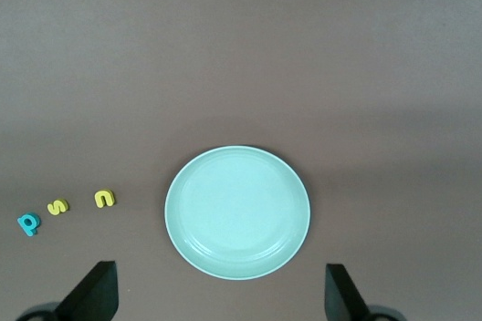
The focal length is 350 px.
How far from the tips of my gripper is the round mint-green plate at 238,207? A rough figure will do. 338 millimeters
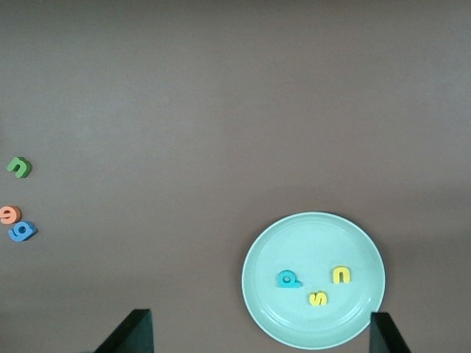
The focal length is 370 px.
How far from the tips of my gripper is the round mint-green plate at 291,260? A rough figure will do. 367 millimeters
